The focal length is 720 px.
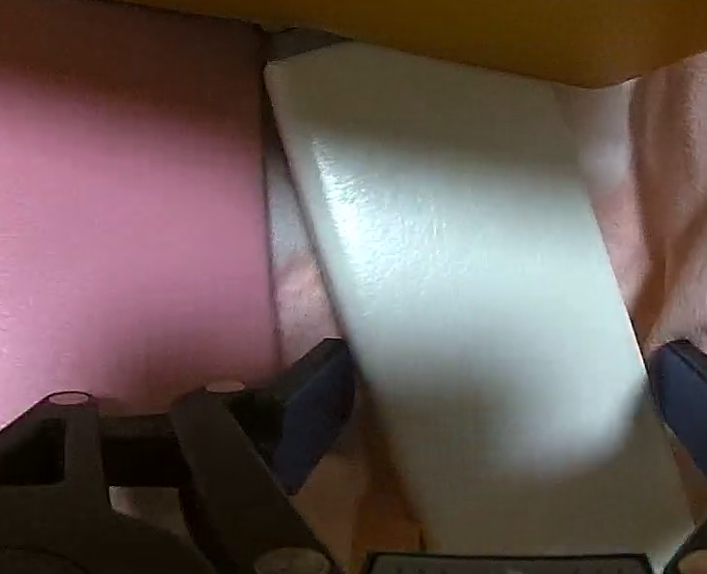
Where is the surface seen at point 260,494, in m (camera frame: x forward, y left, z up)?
(0.081, 0.011, -0.024)

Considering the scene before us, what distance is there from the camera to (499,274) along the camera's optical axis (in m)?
0.137

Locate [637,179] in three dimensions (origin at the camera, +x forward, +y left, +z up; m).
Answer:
(0.157, -0.066, 0.025)

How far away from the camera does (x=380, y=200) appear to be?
136mm

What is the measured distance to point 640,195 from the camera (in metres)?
0.157

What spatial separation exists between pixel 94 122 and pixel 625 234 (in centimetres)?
11.9

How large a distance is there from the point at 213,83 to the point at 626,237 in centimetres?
9.8

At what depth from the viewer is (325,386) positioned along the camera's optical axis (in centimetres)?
12.6

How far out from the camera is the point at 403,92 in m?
0.139

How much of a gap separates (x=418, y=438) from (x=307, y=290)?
38 millimetres

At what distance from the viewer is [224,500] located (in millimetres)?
80

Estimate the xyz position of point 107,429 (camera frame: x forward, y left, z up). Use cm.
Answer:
(9.4, 3.4, -2.0)

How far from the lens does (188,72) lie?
0.463 ft

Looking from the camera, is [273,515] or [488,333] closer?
[273,515]

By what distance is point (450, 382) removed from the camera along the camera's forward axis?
0.137 meters

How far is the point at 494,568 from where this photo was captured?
6.5cm

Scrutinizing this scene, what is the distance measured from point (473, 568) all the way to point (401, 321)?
0.241ft

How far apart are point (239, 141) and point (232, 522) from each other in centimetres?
8.7

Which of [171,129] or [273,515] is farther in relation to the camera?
[171,129]
